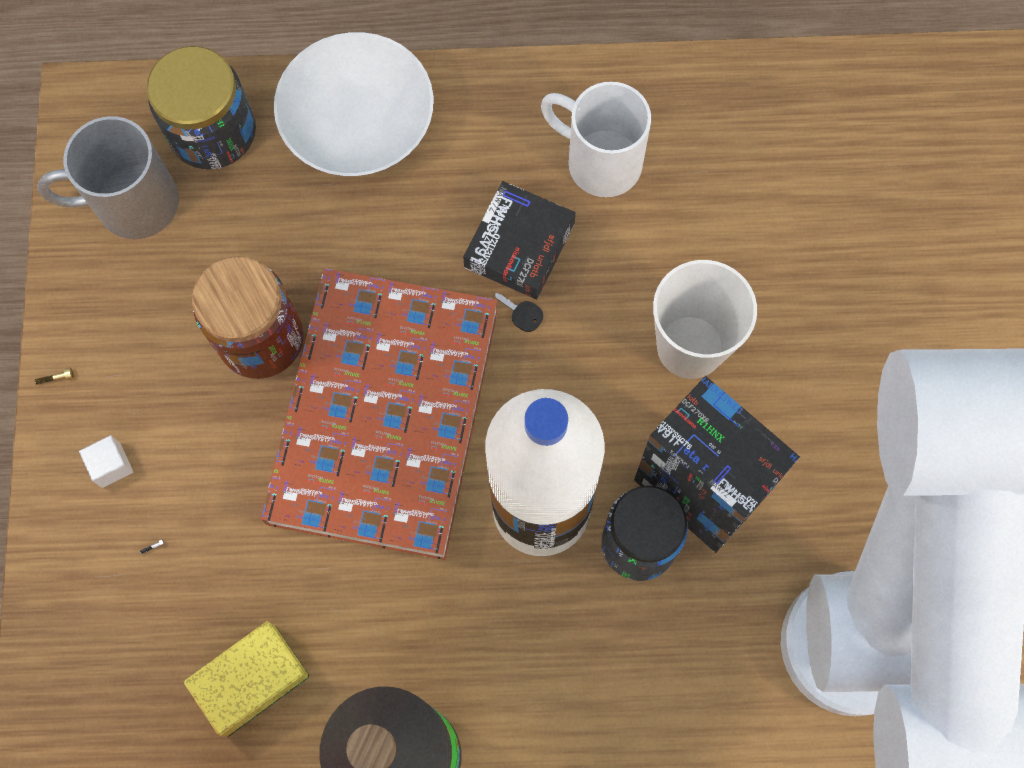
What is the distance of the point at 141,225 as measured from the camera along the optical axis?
1.26 m

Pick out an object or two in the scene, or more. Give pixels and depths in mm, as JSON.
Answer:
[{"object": "bowl", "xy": [353, 104], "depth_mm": 1322}, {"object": "bolt", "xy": [57, 376], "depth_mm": 1241}]

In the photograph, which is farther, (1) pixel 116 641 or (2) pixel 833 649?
(1) pixel 116 641

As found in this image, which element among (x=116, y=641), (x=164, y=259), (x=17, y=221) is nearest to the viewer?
(x=116, y=641)

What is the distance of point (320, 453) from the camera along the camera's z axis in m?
1.20

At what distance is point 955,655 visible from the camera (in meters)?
0.88

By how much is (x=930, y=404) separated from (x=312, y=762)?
63.2cm

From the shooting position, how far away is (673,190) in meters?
1.30

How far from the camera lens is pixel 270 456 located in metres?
1.23

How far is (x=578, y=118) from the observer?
1253mm

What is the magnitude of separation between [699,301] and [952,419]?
1.487ft

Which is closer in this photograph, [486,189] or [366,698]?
[366,698]

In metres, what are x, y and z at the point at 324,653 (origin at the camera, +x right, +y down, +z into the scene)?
(-0.165, 0.237, 1.175)

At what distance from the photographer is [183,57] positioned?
1236mm

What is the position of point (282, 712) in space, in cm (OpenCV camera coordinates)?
(-19.9, 28.5, 116.1)

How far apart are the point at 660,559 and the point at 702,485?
8.0cm

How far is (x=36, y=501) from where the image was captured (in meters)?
1.22

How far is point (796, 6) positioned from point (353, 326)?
1347 mm
